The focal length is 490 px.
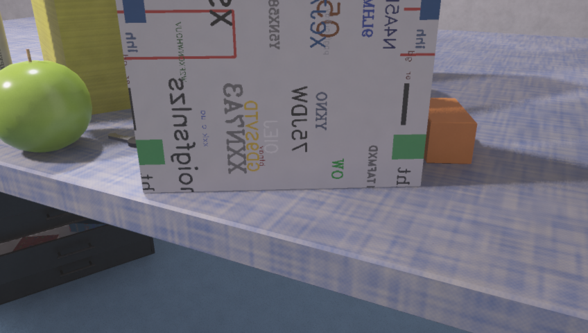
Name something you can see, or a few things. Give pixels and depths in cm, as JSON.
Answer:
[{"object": "box", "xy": [449, 132], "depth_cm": 37.3}]

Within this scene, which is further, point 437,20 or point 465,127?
point 465,127

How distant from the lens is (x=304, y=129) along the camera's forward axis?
32.5 centimetres

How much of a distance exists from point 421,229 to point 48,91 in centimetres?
29.4

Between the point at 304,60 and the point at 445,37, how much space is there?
737 millimetres

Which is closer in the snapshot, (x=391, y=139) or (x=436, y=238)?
(x=436, y=238)

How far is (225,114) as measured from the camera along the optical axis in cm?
31.8

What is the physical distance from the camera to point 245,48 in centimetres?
30.2

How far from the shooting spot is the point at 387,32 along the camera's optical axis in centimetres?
30.2

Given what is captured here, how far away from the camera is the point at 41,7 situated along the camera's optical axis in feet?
1.76

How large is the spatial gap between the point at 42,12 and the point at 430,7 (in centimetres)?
44.5

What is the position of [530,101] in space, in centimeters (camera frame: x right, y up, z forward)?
(26.4, 7.2, 54.4)

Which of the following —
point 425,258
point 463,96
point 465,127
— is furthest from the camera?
point 463,96

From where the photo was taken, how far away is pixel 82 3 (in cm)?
46.7

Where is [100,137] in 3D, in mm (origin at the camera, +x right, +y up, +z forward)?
(-176, 26, 443)

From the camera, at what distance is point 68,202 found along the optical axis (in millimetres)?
368

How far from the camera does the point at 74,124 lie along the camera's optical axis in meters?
0.39

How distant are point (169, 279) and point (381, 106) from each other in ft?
5.18
